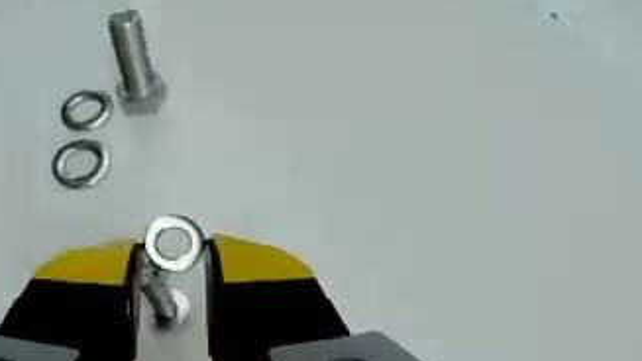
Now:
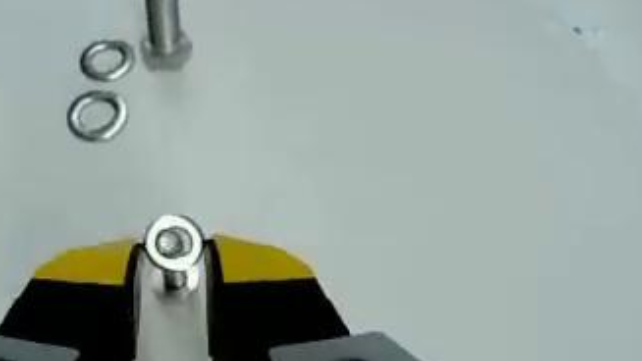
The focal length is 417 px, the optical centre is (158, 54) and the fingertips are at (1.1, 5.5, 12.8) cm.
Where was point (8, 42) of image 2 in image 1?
out of view
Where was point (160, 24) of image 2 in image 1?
[132, 70]
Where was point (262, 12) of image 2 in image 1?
[233, 46]
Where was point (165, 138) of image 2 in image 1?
[149, 175]
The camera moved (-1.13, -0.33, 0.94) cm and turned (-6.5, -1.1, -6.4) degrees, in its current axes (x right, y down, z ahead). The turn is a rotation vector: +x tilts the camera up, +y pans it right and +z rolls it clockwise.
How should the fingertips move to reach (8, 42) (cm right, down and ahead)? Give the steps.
In image 1: out of view, so can't triangulate
Estimated depth ≈ 29.2 cm
Right of the camera ≈ -11.0 cm
Down from the camera ≈ -0.9 cm
From the fingertips = (right, down, depth) − fingertips = (-11.0, -0.9, 29.2) − (1.1, 5.5, 12.8) = (-12.1, -6.4, 16.4) cm
Would closing now pinch that exact spot? no
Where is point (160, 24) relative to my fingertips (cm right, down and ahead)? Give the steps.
In image 1: (132, 70)
Lens distortion: small
Without the rotation = (132, 70) rotated by (6.5, 1.1, 6.4) degrees = (141, 20)
Parallax in x = 141 − 160 = -19 px
Pixels from centre = 141 − 158 = -17 px
Depth = (focal length × move right − pixels from centre × move ahead) ÷ parallax = (417 × (-1.13) − (-17) × 0.94) ÷ (-19) = (-471.21 − (-15.98)) ÷ (-19) = -455.23 ÷ (-19) = 24.0 cm
Right of the camera = (x − centre x) × depth ÷ focal length = (160 − 158) × 24.0 ÷ 417 = 0.1 cm
Down from the camera = (y − centre y) × depth ÷ focal length = (24 − 54) × 24.0 ÷ 417 = -1.7 cm
From the fingertips = (right, down, depth) − fingertips = (0.1, -1.7, 24.0) − (1.1, 5.5, 12.8) = (-1.0, -7.2, 11.2) cm
Would closing now pinch that exact spot? no
